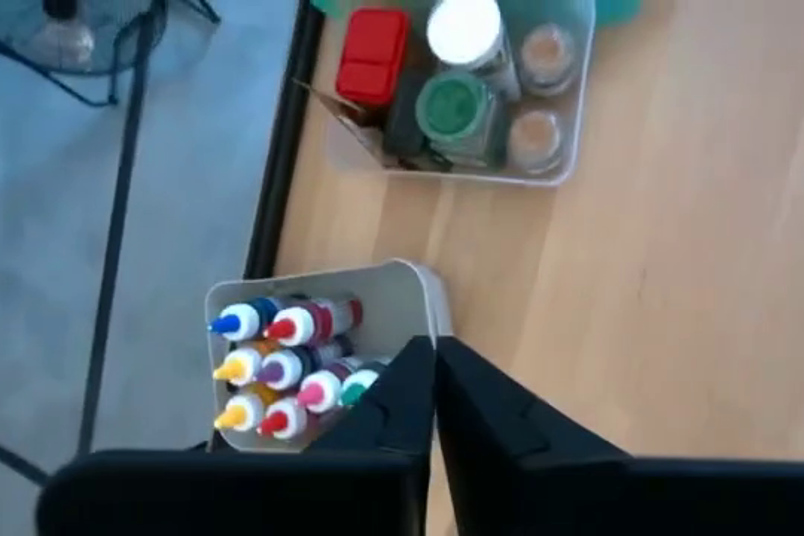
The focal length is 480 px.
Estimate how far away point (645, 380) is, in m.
0.350
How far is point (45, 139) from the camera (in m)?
1.853
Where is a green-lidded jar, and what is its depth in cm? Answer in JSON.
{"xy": [459, 109], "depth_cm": 29.0}
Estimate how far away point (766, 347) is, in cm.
32.3
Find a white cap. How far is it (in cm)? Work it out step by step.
Position in the image: (465, 24)
Endpoints: (428, 34), (502, 34)
Span in pixels = 502 - 428 = 74 px
Real span ≈ 4.5 cm
Distance = focal length · real span / span in pixels = 480 · 4.5 / 74 = 29.2 cm
